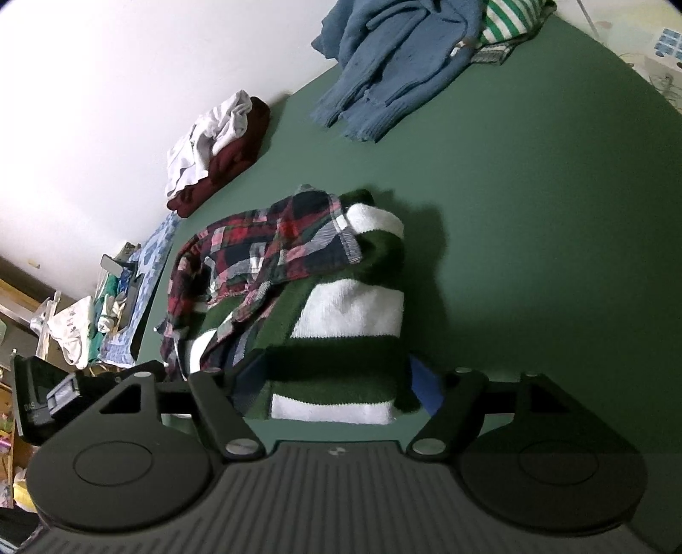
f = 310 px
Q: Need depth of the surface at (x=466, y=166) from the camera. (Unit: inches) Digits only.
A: 8.5
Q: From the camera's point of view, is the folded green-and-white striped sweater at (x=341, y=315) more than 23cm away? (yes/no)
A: no
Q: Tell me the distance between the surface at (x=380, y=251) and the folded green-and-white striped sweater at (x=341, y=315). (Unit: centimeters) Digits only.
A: 4.0
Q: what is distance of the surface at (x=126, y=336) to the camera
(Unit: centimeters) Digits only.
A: 63.1
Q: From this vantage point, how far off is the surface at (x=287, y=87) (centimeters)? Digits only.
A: 56.5
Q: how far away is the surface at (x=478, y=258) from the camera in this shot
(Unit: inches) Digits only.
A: 7.1
